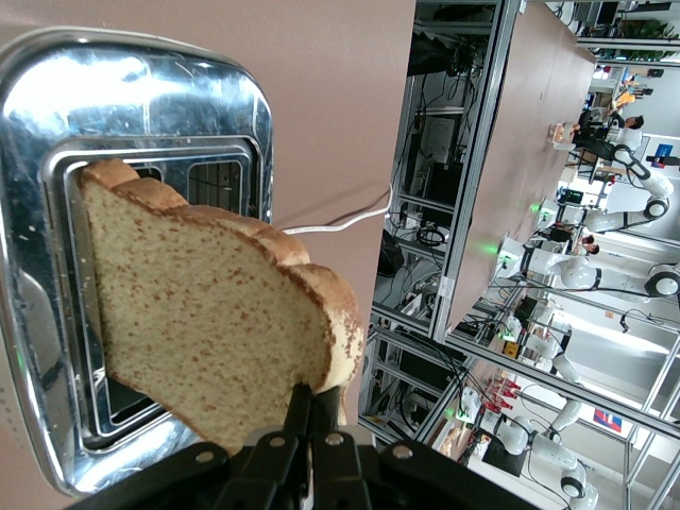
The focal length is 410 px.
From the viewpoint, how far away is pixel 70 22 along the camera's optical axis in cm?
30.0

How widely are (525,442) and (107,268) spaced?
2.54 metres

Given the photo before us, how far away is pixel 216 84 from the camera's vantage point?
0.21 meters

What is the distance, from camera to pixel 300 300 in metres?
0.15

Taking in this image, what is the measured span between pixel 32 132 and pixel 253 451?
14.0 cm

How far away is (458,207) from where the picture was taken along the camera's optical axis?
4.580 feet

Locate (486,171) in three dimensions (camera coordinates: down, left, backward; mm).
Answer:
(-281, -474, -1354)

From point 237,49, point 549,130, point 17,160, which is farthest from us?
point 549,130

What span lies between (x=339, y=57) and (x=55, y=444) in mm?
533

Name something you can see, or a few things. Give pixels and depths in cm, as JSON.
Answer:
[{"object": "bread", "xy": [207, 319], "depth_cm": 17.2}]

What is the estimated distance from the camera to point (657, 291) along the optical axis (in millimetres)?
1622

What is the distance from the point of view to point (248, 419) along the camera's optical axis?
172 mm

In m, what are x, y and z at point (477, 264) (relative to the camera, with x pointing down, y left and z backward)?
(0.030, -0.550, -1.674)

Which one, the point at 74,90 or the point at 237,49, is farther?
the point at 237,49

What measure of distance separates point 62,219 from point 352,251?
23.75 inches

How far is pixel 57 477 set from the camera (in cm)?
20.6

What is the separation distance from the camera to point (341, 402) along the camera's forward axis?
0.505 feet

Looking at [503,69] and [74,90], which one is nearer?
[74,90]
